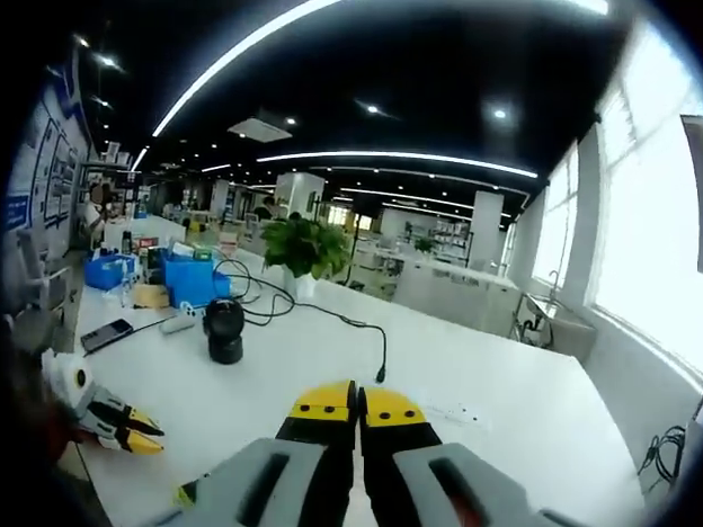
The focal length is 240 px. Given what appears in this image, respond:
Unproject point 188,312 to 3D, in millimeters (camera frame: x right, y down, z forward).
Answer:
(-437, 126, 518)

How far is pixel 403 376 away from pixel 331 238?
550 mm

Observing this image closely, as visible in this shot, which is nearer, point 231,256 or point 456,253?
point 231,256

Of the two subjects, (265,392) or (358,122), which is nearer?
(265,392)

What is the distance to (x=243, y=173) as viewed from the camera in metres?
5.27

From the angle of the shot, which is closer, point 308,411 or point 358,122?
point 308,411

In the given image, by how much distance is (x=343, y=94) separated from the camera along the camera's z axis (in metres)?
2.57

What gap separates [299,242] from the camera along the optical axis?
834 mm

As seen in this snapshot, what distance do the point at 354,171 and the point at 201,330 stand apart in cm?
485.4

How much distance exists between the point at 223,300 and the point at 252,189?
17.988 ft

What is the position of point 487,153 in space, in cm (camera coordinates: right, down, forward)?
(214.7, -179.4, 308.8)

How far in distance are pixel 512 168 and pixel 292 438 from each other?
14.366ft

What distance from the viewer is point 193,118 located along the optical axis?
326.6 centimetres

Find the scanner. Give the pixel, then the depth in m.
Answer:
[224, 329], 0.425 m

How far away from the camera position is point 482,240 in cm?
437.0

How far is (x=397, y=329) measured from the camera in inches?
30.48

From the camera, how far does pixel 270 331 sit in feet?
2.02

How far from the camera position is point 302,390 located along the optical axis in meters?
0.41
